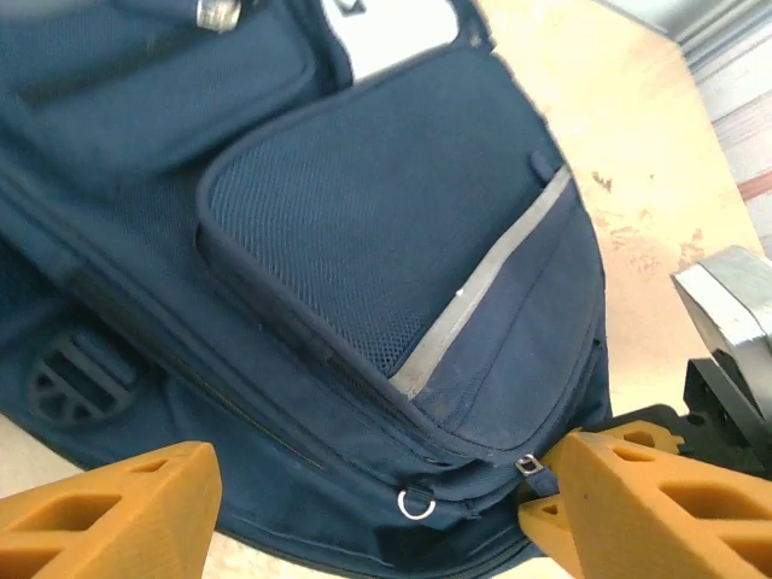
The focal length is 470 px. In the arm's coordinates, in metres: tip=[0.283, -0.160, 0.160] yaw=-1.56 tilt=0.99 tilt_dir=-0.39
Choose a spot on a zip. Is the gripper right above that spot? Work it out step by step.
Zip: pixel (87, 288)
Spot straight below the gripper: (311, 473)
Error right in the image ~ -0.063 m
Error up in the image ~ 0.053 m
Image right, in the arm's axes = (cos(yaw), sin(yaw)) = (cos(-1.56), sin(-1.56)) = (0.011, -1.000)
Image up, in the arm's axes = (-sin(yaw), cos(yaw)) = (1.000, 0.011)
Move = error right * image right + error up * image up = -0.063 * (0.011, -1.000) + 0.053 * (1.000, 0.011) = (0.052, 0.064) m
New position = tip + move = (0.283, -0.160) + (0.052, 0.064) = (0.335, -0.096) m
Distance to move = sqrt(0.052**2 + 0.064**2) = 0.082 m
Lined up (within 0.02 m)? 0.082 >= 0.02, so no
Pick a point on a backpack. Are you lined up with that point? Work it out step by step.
Backpack: pixel (298, 250)
Spot straight below the gripper: (311, 473)
Error right in the image ~ -0.008 m
Error up in the image ~ 0.066 m
Image right, in the arm's axes = (cos(yaw), sin(yaw)) = (cos(-1.56), sin(-1.56)) = (0.011, -1.000)
Image up, in the arm's axes = (-sin(yaw), cos(yaw)) = (1.000, 0.011)
Move = error right * image right + error up * image up = -0.008 * (0.011, -1.000) + 0.066 * (1.000, 0.011) = (0.066, 0.009) m
New position = tip + move = (0.283, -0.160) + (0.066, 0.009) = (0.349, -0.151) m
Distance to move = sqrt(0.066**2 + 0.009**2) = 0.067 m
Lined up (within 0.02 m)? 0.067 >= 0.02, so no
